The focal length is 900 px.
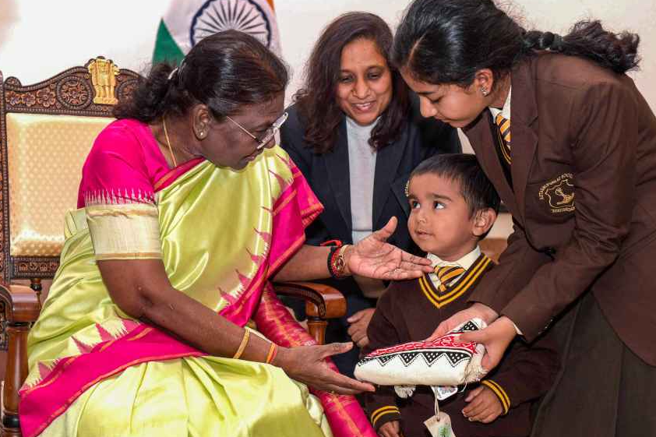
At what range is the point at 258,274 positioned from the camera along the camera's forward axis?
2458 millimetres

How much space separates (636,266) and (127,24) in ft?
8.48

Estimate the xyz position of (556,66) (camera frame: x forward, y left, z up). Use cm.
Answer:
(214, -55, 36)

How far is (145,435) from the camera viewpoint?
6.56ft

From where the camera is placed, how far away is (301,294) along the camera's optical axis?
2.68 meters

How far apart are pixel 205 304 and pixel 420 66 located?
829 millimetres

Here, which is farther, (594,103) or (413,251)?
(413,251)

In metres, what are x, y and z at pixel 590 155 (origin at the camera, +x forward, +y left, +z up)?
(2.06, -0.60, 0.15)

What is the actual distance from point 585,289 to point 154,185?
113 cm

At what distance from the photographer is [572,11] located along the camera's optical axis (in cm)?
449

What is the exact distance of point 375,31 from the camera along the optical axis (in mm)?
3111

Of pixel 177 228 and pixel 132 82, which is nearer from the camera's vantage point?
pixel 177 228

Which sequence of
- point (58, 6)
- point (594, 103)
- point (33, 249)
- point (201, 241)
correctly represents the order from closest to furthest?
point (594, 103) < point (201, 241) < point (33, 249) < point (58, 6)

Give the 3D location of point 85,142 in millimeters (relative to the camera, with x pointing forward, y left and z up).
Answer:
(3059, 829, 261)

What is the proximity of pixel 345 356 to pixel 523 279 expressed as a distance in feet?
3.21

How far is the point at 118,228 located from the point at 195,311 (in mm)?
275

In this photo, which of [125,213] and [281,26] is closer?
[125,213]

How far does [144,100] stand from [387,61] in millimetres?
1019

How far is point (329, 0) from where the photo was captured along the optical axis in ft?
13.8

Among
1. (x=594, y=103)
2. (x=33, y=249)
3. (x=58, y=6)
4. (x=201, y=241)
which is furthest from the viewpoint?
(x=58, y=6)

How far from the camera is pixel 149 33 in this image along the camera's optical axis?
13.0ft

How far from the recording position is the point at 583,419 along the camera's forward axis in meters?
2.33

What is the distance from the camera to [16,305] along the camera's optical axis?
7.51ft
